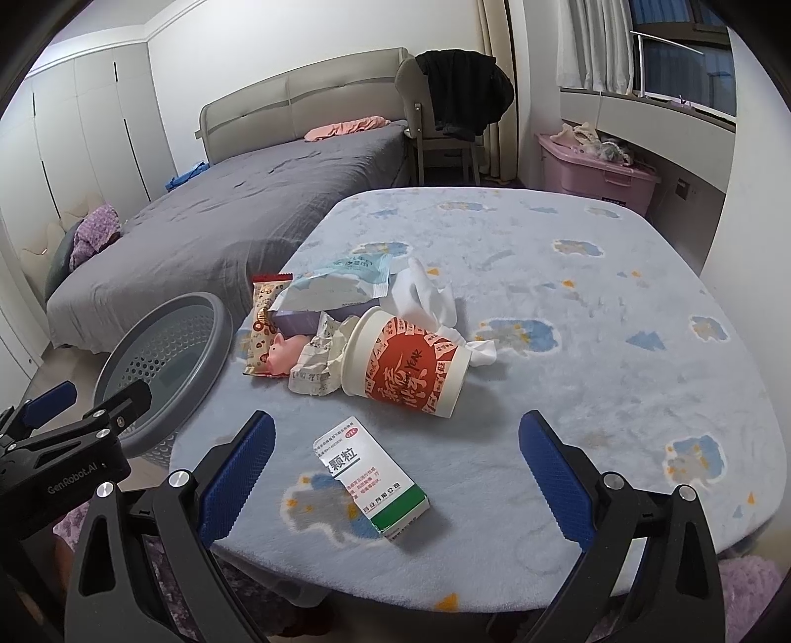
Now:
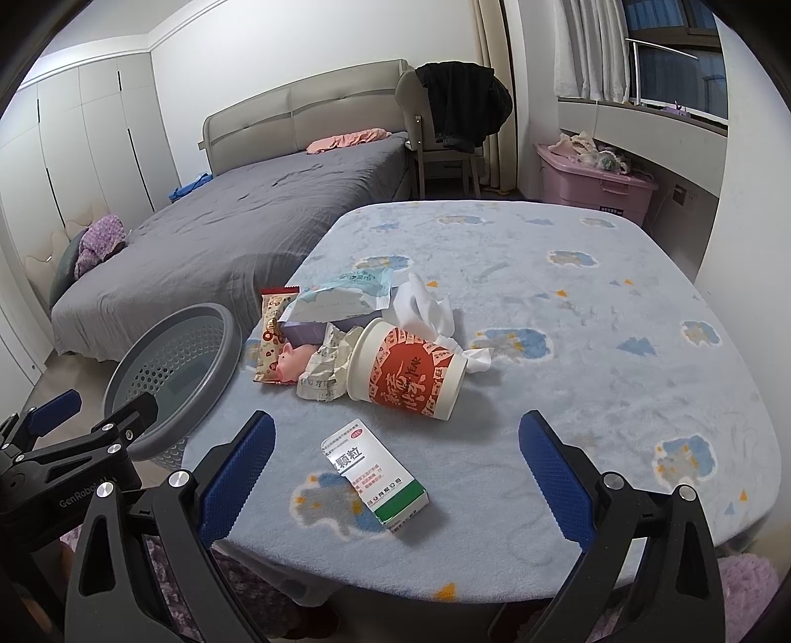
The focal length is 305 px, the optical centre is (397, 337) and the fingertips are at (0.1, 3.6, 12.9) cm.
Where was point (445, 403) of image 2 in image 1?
[447, 399]
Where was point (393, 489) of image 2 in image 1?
[391, 495]
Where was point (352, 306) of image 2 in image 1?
[348, 293]
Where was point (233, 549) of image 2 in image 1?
[223, 552]
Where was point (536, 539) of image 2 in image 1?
[545, 547]
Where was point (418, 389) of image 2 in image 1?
[418, 384]
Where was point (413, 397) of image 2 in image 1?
[413, 394]
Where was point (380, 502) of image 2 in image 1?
[377, 509]
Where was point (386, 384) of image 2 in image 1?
[384, 379]
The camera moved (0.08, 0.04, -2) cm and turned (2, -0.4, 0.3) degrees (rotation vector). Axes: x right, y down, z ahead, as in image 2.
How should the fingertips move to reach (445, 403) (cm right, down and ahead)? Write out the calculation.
In image 1: (447, 399)
Lens distortion: small
With the camera's turn undone = (447, 399) rotated by (-2, 0.4, -0.3) degrees = (450, 410)
Shift in y = 410 - 403 = 7 px, too small to triangulate
Estimated depth ≈ 21.7 cm
Right of the camera = (x - centre x) * depth / focal length = (445 - 397) * 21.7 / 305 = 3.4 cm
Down from the camera = (y - centre y) * depth / focal length = (403 - 337) * 21.7 / 305 = 4.7 cm
Offset = (right, down, depth) - fingertips = (3.4, 4.7, 21.7) - (0.1, 3.6, 12.9) = (3.3, 1.1, 8.8) cm
Would the fingertips close on that exact spot? no
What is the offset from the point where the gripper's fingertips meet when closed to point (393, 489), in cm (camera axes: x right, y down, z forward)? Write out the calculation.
In image 1: (391, 495)
Lens distortion: significant, but it mostly cancels in the depth
With the camera's turn undone = (391, 495) rotated by (-2, 0.4, -0.3) degrees = (394, 509)
Shift in y = 509 - 489 = 20 px
Pixels from centre = 509 - 337 = 172 px
Depth = (focal length * move down - pixels from centre * move ahead) / shift = (305 * 0.04 - 172 * (-2)) / 20 = (12.2 - (-344)) / 20 = 356.2 / 20 = 17.8 cm
Right of the camera ≈ -0.2 cm
Down from the camera ≈ 9.7 cm
Offset = (right, down, depth) - fingertips = (-0.2, 9.7, 17.8) - (0.1, 3.6, 12.9) = (-0.3, 6.1, 4.9) cm
Would the fingertips close on that exact spot? no
